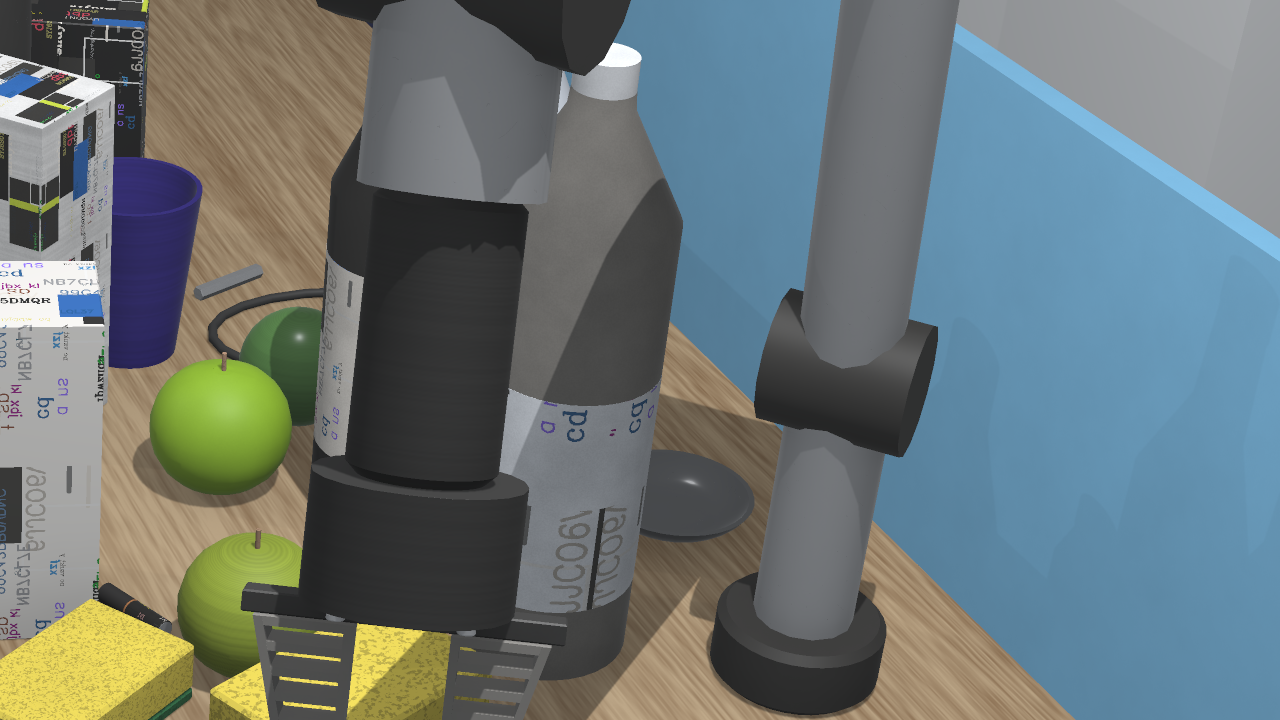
**Distance of the battery located at (131, 607) from camera < 300 cm? (yes/no)**
Yes

**Need the camera-distance difference: the cup located at (149, 258) minus the bottle located at (590, 364). Roughly is fine.**
26 cm

**the depth at the spot at (938, 557)? Roughly is fine.**
169 cm

**Depth to the spot at (64, 525), please. Roughly is fine.**
119 cm

**Which one is farther, camera-wise: the spot at (916, 552) or the bowl located at (692, 498)?**
The spot at (916, 552)

**How distant is the bottle located at (590, 364) from the spot at (261, 707)? Roughly is fine.**
21 cm

**What's the distance from my viewpoint to the spot at (261, 707)? Roughly is fine.**
112 cm

**Distance, the bowl located at (692, 498) to the cup located at (149, 258)? Roughly is fine.**
33 cm

